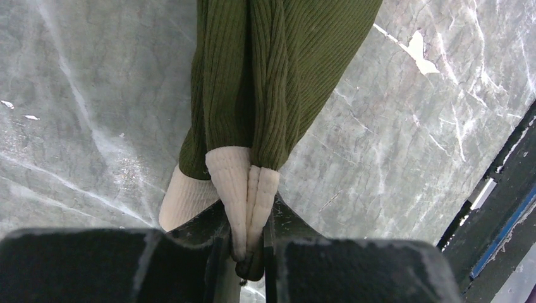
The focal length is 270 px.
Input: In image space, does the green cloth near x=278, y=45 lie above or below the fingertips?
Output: above
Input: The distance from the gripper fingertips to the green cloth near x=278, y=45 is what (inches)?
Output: 3.0 inches
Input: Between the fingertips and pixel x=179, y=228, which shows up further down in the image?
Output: pixel x=179, y=228
